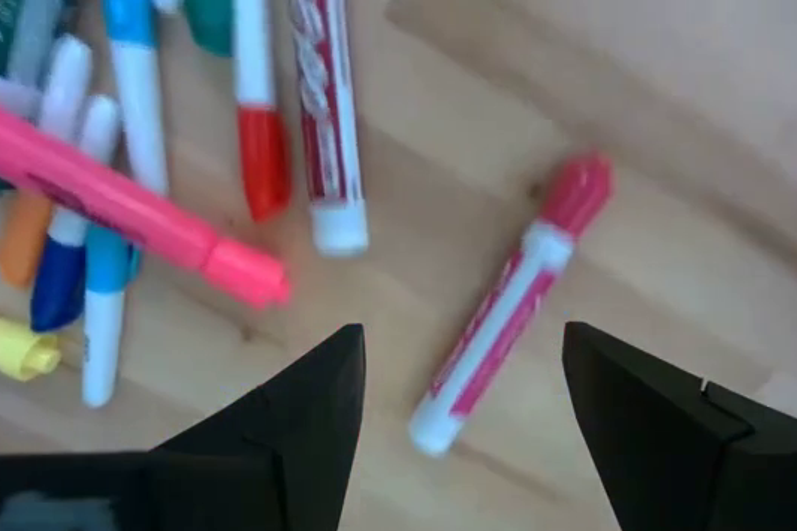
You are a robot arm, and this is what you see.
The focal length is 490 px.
[request] Along the direction of approach, how far does the white-and-magenta dry-erase marker located at (320, 30) lie ahead of the tips? Use a full sentence.
[reply] In the pointing direction, the distance still to close between the jaws and the white-and-magenta dry-erase marker located at (320, 30) is 5.9 cm.
[request] Find the left/right offset of the white-and-magenta dry-erase marker located at (320, 30) relative to the tips of the gripper. Use a full sentence.
[reply] The left-right offset of the white-and-magenta dry-erase marker located at (320, 30) with respect to the end effector is 4.2 cm left.
[request] Quick check: fingertips to the pink dry-erase marker located at (576, 201), along the approach axis, how far? Use a full sentence.
[reply] In the gripper's forward direction, the gap from the tips to the pink dry-erase marker located at (576, 201) measures 5.8 cm.
[request] does the gripper need to shift right to line up with the pink dry-erase marker located at (576, 201)
Return a boolean.
[reply] true
[request] Along the gripper frame's vertical axis, how far is the white-and-magenta dry-erase marker located at (320, 30) from where the gripper points? Use a full sentence.
[reply] In the wrist view, the vertical jog that puts the tool tip in line with the white-and-magenta dry-erase marker located at (320, 30) is 7.0 cm up.
